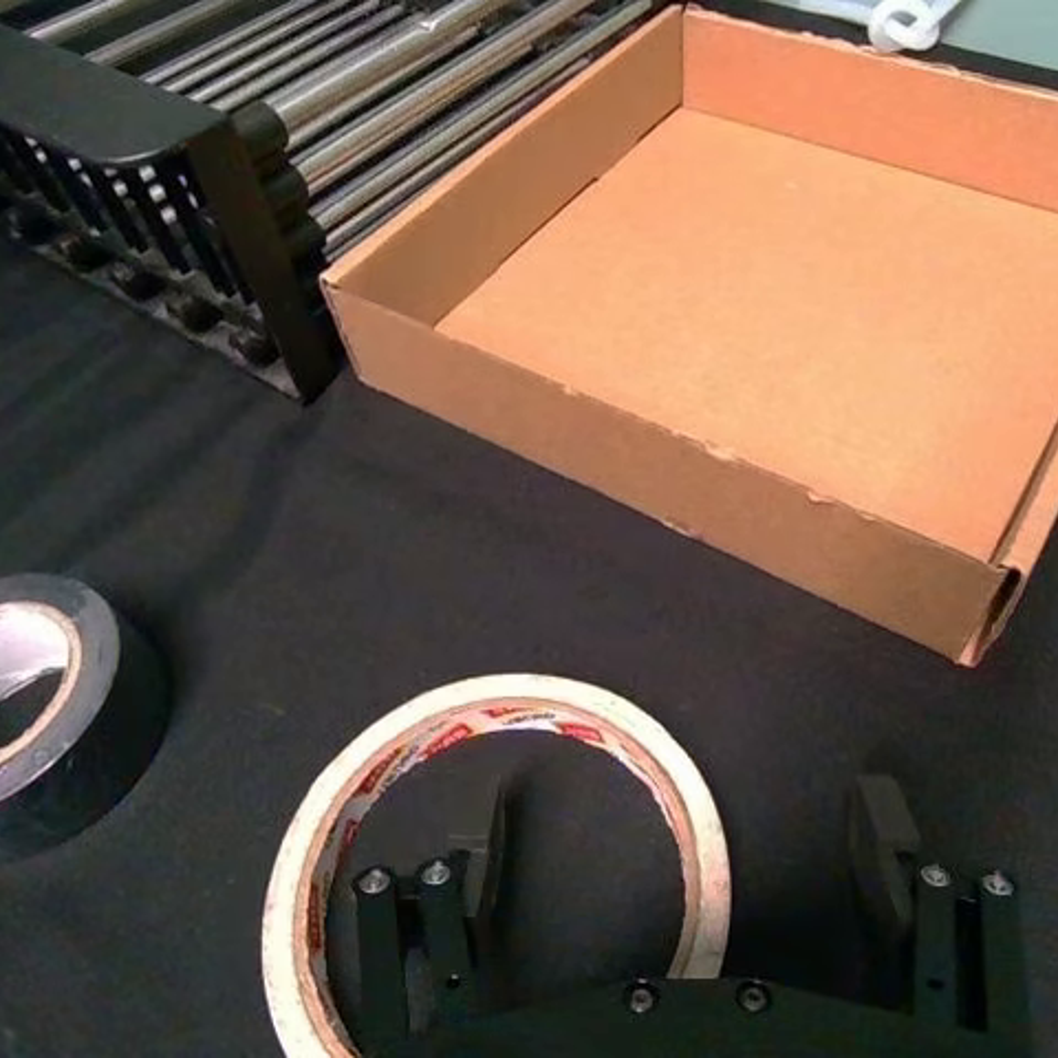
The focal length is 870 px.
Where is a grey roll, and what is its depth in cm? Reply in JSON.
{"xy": [91, 710], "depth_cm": 18.2}
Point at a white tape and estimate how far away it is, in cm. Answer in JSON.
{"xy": [598, 724], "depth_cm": 19.6}
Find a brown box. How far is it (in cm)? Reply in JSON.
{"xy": [664, 472], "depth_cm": 21.6}
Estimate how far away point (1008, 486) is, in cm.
23.7
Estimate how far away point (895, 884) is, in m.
0.154
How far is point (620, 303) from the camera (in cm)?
28.9
